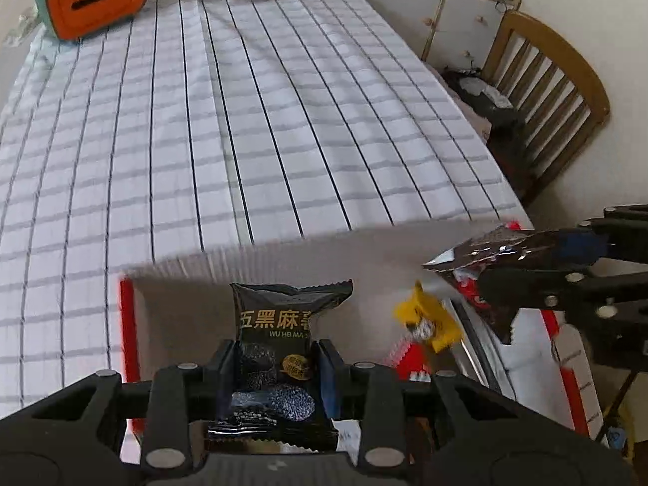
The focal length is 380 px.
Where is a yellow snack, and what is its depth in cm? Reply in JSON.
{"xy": [422, 313], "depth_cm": 27.4}
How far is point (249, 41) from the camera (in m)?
0.520
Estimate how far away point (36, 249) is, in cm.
33.5
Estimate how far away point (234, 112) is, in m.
0.434
